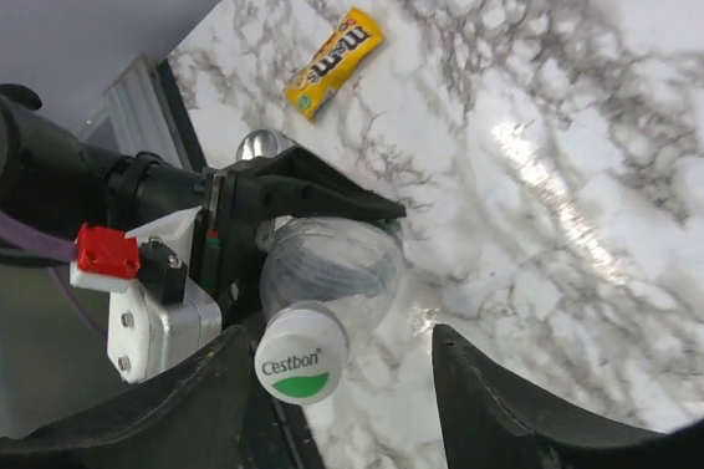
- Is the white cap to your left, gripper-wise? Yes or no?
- yes
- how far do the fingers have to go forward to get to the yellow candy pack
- roughly 43.4cm
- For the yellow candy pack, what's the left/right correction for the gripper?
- 0.8cm to the right
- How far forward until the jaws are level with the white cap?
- roughly 0.6cm
